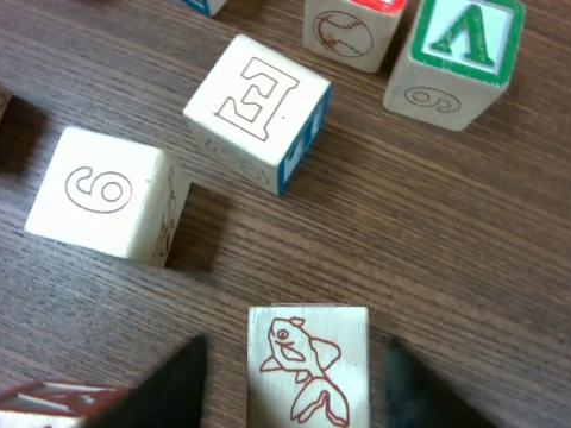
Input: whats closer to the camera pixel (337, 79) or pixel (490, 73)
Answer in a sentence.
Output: Out of pixel (337, 79) and pixel (490, 73), closest to the camera is pixel (490, 73).
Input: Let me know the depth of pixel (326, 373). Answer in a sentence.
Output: Pixel (326, 373) has a depth from the camera of 9.3 centimetres.
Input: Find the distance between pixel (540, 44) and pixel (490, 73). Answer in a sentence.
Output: Taking depth into account, pixel (540, 44) and pixel (490, 73) are 6.1 centimetres apart.
